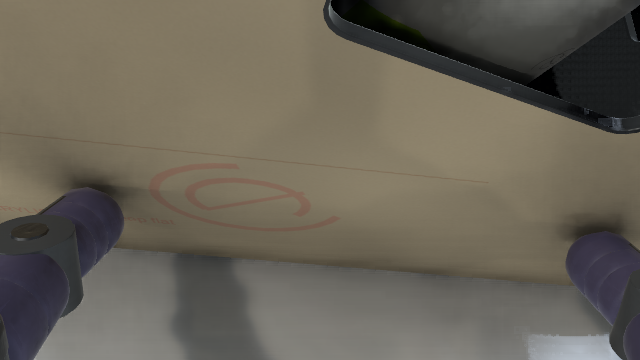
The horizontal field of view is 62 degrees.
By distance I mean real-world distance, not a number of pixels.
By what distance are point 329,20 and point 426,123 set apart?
0.031 metres

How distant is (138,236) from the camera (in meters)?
0.166

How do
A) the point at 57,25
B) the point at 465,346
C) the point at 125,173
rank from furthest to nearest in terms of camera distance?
the point at 465,346 > the point at 125,173 > the point at 57,25

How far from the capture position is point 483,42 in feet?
0.362

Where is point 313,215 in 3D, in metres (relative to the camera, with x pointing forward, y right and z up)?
(0.141, -0.002, -0.009)

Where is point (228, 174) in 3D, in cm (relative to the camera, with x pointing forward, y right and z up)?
(12.5, -2.1, 0.1)

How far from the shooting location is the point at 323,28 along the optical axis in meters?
0.081

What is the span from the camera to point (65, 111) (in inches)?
4.23

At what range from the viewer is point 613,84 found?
130 mm

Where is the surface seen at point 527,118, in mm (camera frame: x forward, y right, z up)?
(97, 37, 11)

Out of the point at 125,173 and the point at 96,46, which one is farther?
the point at 125,173

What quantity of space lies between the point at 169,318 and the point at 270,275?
0.034m

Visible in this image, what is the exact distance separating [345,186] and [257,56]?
4.6cm

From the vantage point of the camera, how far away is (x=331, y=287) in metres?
0.172

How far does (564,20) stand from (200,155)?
79mm

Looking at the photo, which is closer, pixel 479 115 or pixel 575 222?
pixel 479 115

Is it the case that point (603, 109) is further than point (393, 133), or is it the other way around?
point (603, 109)

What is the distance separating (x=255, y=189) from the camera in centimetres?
13.1

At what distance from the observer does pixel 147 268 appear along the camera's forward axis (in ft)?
0.575

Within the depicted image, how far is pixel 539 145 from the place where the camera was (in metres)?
0.104

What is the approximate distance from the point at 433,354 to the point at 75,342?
10.9cm

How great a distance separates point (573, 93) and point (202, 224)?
4.23 inches

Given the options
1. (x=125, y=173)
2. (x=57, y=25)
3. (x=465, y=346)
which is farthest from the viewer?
(x=465, y=346)
